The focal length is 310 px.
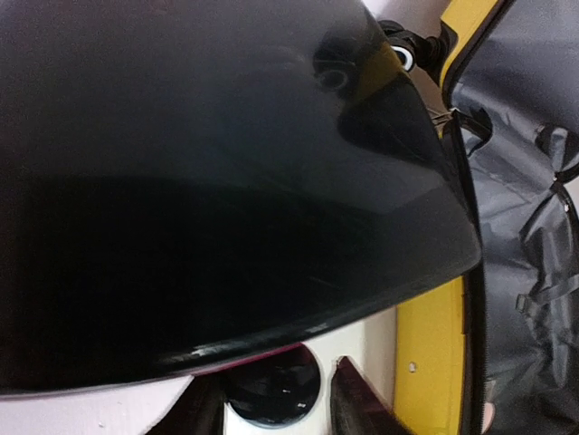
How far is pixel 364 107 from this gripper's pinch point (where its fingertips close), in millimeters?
92

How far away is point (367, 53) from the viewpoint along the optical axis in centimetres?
11.1

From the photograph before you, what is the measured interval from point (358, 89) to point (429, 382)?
0.233 metres

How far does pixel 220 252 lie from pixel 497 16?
313mm

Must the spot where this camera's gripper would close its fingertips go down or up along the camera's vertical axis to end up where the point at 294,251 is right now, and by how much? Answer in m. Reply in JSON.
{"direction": "up", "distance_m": 0.044}

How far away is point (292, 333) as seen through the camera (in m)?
0.063

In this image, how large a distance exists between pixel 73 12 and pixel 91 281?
0.082 meters

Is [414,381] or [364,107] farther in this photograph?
[414,381]

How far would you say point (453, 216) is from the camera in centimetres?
9.7

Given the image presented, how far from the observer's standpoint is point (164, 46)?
0.075m

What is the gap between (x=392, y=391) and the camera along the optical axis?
263 millimetres

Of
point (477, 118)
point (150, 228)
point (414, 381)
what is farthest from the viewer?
point (477, 118)

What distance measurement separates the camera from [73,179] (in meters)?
0.056

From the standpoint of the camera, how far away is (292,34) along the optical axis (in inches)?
3.80

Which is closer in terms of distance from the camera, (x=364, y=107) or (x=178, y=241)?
(x=178, y=241)

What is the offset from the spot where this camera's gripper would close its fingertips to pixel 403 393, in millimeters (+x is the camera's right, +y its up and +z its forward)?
(113, -113, 143)

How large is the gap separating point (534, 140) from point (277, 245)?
0.545 metres

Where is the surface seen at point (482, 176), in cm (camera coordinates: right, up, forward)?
(28.1, 5.1, 37.0)

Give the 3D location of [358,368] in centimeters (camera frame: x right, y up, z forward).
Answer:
(7.2, -14.6, 26.0)

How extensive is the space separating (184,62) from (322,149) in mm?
46

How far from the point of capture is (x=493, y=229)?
42.1cm

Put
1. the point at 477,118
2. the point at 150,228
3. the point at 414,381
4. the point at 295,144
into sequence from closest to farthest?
the point at 150,228
the point at 295,144
the point at 414,381
the point at 477,118

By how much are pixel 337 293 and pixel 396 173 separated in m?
0.044

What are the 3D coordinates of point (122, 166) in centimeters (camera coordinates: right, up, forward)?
(-3.5, 1.0, 6.1)

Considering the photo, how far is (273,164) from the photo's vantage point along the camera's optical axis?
0.075 metres

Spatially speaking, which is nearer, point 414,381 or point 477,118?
point 414,381

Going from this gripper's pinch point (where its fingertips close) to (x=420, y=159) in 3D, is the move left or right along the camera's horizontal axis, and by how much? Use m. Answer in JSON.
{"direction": "right", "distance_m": 0.049}
